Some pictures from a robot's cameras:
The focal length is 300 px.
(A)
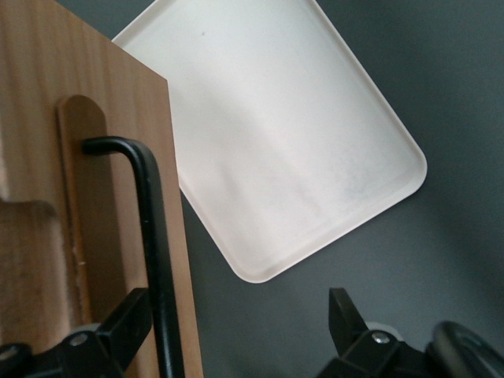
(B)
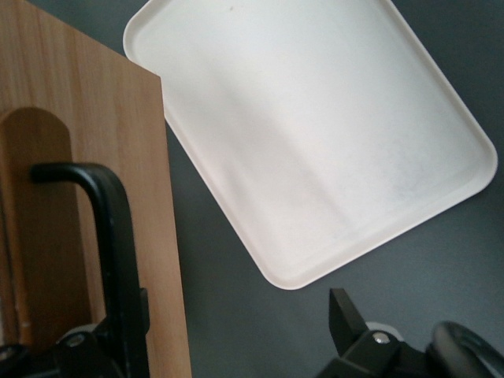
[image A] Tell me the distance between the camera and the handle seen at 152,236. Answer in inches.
5.6 in
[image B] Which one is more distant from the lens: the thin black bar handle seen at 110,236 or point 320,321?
point 320,321
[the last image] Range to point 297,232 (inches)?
13.9 in
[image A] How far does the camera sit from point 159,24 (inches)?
16.0 in
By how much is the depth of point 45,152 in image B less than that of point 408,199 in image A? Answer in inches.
9.3 in
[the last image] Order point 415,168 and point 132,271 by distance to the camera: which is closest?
point 132,271
